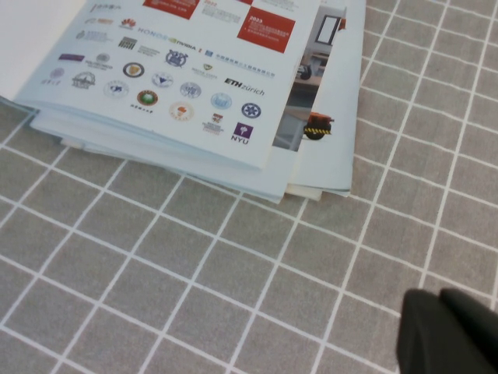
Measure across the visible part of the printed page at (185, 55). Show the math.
True span ≈ 20.3 cm
Edges: (72, 24), (291, 84)
Apparent span = √((291 - 72)² + (84 - 24)²) = 227 px
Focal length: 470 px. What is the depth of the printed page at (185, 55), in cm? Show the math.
Distance from the camera = focal length × true span / apparent span = 470 × 20.3 / 227 = 42.0 cm
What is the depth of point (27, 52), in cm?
42.2
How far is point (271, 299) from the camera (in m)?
0.320
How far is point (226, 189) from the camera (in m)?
0.365
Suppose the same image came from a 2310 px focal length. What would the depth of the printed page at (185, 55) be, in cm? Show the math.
Distance from the camera = focal length × true span / apparent span = 2310 × 20.3 / 227 = 206.6 cm
